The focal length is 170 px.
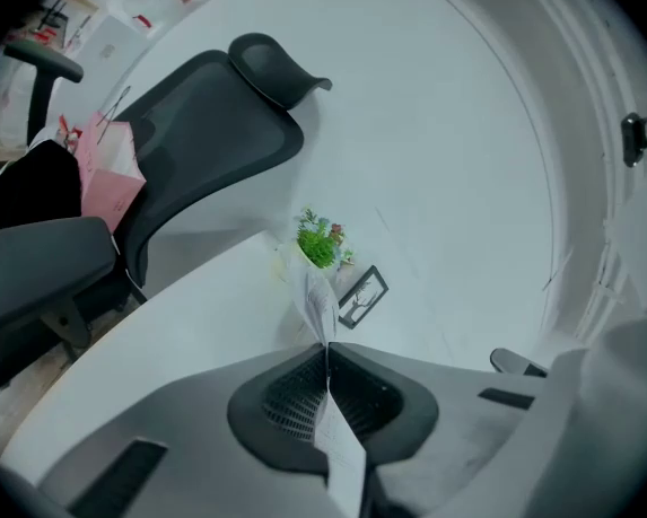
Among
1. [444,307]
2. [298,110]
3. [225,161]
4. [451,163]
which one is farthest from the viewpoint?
[444,307]

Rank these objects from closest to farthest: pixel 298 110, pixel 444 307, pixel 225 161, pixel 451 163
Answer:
pixel 225 161 → pixel 298 110 → pixel 451 163 → pixel 444 307

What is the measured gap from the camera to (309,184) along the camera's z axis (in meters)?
0.488

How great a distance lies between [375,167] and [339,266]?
1.089ft

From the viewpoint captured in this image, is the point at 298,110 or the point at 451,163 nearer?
the point at 298,110

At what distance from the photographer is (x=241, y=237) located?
51.8cm

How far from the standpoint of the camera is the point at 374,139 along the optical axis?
0.453 meters

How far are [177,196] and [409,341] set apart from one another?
0.982 m

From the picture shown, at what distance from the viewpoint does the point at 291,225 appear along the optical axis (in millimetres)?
522

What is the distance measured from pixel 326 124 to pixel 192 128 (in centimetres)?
36.7

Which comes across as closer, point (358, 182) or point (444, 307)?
point (358, 182)

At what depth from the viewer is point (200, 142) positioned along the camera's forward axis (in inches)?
12.00

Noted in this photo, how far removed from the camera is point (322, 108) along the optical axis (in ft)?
1.372

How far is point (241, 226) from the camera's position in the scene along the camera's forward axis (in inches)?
19.98

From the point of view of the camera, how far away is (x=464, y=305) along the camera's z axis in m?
0.676

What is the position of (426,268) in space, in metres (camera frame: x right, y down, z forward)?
(0.395, 0.034, 0.596)

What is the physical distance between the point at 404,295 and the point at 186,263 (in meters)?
0.828

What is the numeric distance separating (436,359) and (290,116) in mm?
1255

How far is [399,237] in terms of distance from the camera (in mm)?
553

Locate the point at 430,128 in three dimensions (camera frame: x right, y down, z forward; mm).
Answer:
(362, -448, 438)

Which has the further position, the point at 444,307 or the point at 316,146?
the point at 444,307

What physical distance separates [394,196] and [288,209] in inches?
13.39

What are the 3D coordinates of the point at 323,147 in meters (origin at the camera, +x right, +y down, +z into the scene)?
(-0.001, -0.333, 0.456)
